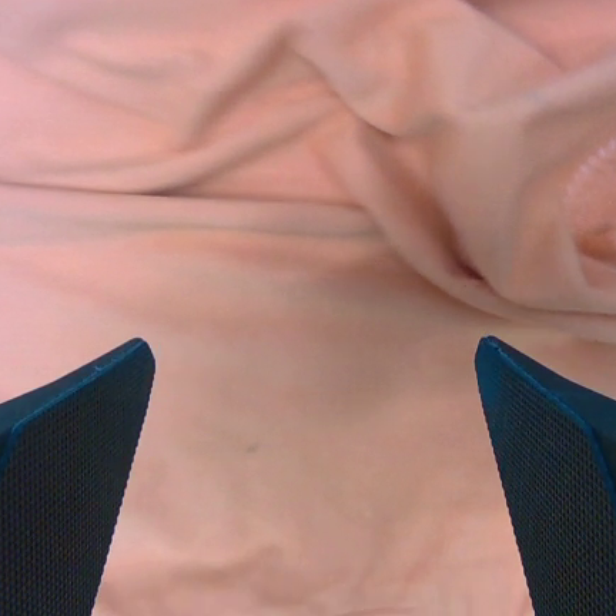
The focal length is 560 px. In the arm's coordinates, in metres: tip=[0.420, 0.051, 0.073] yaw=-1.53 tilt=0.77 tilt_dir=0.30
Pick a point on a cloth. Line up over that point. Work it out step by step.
Cloth: pixel (305, 160)
Where the gripper would land: (356, 309)
Error right in the image ≈ -0.018 m
Error up in the image ≈ 0.054 m
Image right, in the arm's axes = (cos(yaw), sin(yaw)) = (cos(-1.53), sin(-1.53)) = (0.041, -0.999)
Image up, in the arm's axes = (-sin(yaw), cos(yaw)) = (0.999, 0.041)
Move = error right × image right + error up × image up = -0.018 × (0.041, -0.999) + 0.054 × (0.999, 0.041) = (0.053, 0.020) m
New position = tip + move = (0.420, 0.051) + (0.053, 0.020) = (0.473, 0.071) m
Distance to move = √(0.053² + 0.020²) = 0.057 m
Lined up already (within 0.02 m)? 0.057 ≥ 0.02, so no
